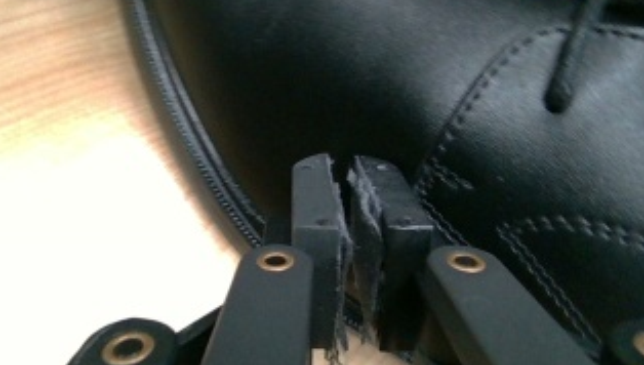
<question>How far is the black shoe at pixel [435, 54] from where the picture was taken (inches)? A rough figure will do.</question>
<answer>4in</answer>
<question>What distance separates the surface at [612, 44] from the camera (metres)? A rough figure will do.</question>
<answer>0.09m</answer>
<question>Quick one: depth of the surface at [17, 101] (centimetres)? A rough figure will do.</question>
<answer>13cm</answer>
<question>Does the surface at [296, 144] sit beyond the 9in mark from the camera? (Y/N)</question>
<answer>N</answer>
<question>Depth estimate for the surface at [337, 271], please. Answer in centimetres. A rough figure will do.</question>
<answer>8cm</answer>
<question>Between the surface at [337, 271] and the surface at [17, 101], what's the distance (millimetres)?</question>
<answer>111mm</answer>
